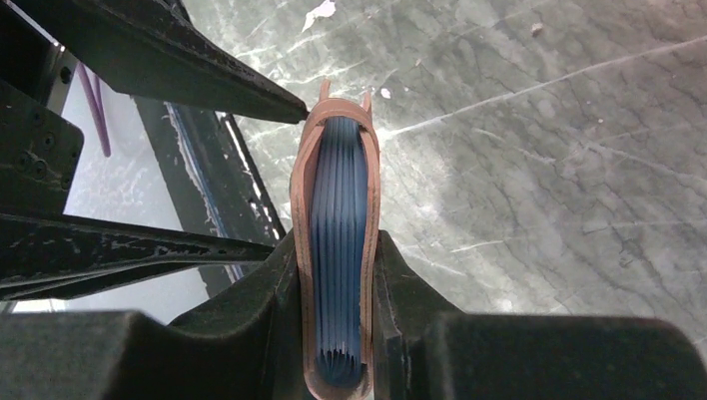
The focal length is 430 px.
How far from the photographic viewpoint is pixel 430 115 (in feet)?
0.83

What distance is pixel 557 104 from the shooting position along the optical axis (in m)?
0.21

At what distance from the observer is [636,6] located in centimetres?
18.6

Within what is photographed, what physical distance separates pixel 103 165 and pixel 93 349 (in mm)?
583

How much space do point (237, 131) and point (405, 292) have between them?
0.31 m

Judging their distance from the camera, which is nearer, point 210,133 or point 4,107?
point 4,107

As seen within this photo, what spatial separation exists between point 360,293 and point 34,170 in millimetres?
112

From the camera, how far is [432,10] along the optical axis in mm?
247

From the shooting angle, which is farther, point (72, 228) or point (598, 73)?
point (598, 73)

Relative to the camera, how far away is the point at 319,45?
0.30 meters

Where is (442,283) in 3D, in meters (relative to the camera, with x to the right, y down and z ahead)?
(0.053, 0.050, 0.259)

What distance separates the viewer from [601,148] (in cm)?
20.0

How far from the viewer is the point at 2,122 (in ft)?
0.41

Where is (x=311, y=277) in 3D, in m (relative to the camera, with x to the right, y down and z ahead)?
(-0.009, 0.017, 0.098)

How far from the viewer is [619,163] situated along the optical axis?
196 mm

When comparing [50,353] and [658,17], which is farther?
[658,17]

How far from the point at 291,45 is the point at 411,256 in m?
0.18

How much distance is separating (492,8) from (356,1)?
9.5 centimetres

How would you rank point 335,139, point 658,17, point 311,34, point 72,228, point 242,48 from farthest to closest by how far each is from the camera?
point 242,48
point 311,34
point 658,17
point 335,139
point 72,228

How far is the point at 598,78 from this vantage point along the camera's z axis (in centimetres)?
19.8

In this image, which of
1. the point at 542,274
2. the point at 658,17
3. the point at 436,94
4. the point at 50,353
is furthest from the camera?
the point at 436,94

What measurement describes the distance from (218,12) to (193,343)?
15.42 inches

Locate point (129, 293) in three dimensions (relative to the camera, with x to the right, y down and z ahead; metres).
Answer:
(-0.263, 0.110, 0.514)
